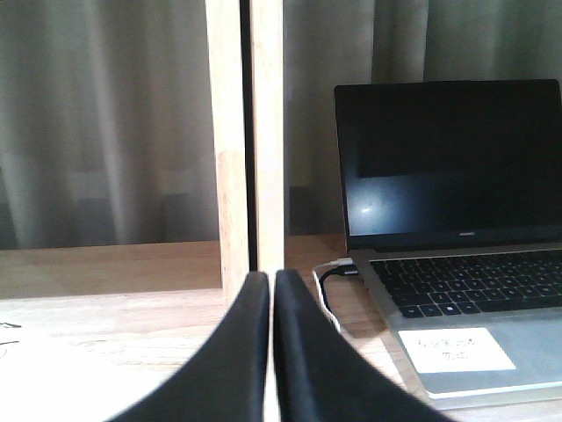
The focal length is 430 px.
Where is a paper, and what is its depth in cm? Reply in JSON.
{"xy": [451, 349], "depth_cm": 36.9}
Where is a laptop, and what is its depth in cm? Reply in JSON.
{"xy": [451, 164], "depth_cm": 54.5}
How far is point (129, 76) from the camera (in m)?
0.61
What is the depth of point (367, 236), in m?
0.54
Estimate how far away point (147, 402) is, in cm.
6.3
